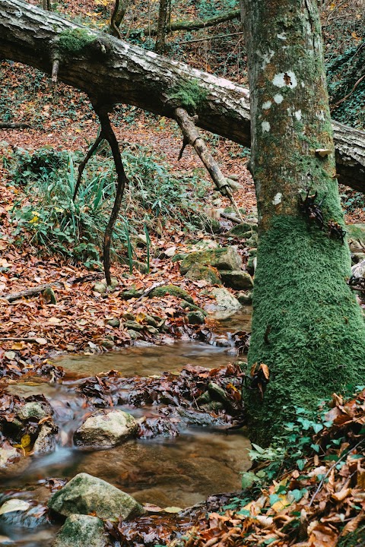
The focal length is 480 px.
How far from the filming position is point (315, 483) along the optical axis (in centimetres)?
193

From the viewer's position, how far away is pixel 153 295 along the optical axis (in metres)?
6.94

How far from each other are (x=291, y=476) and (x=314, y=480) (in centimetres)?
15

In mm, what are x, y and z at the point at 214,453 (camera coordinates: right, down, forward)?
(243, 1360, 3627)

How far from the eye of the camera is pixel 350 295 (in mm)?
2656

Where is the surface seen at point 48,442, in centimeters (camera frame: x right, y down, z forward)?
(-102, 129, 366)

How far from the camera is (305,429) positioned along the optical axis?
225 centimetres

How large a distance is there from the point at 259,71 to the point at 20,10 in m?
1.76

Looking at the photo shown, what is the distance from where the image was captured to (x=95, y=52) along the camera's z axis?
327 centimetres

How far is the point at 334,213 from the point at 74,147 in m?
12.0

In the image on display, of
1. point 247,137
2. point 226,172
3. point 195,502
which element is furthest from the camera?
point 226,172

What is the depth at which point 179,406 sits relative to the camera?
13.9 ft

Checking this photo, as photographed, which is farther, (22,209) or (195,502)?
(22,209)

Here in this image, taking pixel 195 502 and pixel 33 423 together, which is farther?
pixel 33 423

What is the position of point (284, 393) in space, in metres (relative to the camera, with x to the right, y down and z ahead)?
(0.52, 0.61, 2.46)

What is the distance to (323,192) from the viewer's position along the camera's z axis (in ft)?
8.72

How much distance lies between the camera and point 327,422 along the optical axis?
216 cm

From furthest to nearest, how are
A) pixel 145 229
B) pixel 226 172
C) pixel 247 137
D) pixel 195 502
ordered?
pixel 226 172
pixel 145 229
pixel 247 137
pixel 195 502

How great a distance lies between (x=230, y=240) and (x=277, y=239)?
714 centimetres

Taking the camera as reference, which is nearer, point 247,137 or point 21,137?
point 247,137

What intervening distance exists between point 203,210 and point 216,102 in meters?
7.32

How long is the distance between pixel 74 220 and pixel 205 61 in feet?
43.1

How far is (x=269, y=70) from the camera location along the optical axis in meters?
2.69
